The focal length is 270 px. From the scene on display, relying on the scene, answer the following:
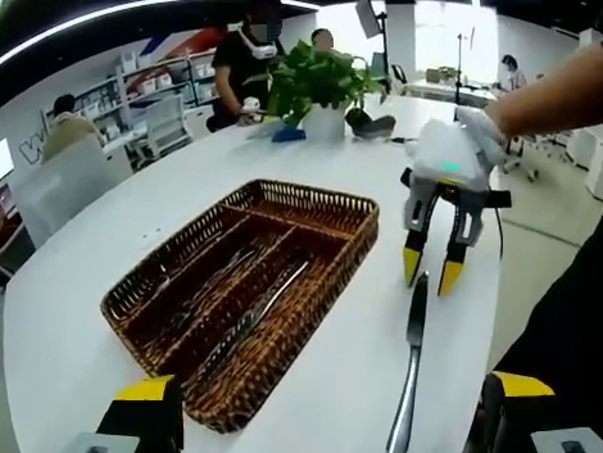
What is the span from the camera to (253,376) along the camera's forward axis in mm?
197

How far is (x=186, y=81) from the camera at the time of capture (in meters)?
3.193

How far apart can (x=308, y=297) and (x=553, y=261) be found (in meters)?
1.840

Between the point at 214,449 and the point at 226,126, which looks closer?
the point at 214,449

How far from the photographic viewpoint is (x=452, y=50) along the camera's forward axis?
11.406 ft

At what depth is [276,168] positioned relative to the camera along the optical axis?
68.2 cm

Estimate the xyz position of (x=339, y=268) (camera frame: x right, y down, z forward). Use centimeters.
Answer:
(4.2, 4.7, 29.9)

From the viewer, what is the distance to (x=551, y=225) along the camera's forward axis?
1.443 metres

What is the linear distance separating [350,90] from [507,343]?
3.856 feet

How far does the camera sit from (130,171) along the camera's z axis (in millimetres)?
2470

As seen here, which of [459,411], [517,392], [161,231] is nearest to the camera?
[517,392]

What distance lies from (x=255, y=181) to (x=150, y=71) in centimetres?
515.1

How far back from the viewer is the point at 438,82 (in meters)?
3.238

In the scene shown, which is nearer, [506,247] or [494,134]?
[494,134]

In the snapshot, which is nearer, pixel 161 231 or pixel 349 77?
pixel 161 231

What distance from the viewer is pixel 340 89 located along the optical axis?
2.213 feet

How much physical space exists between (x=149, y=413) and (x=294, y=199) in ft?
1.396

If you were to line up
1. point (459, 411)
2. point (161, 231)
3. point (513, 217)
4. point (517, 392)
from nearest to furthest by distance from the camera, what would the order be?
point (517, 392) → point (459, 411) → point (161, 231) → point (513, 217)

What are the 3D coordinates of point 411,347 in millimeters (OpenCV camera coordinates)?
(111, 121, 240)

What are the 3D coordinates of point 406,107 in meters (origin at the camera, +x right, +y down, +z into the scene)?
(0.561, -0.686, 1.334)

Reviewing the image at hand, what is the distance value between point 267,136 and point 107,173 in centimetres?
225.5

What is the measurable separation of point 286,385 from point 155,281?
0.260 metres

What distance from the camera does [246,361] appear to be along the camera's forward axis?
0.249 m
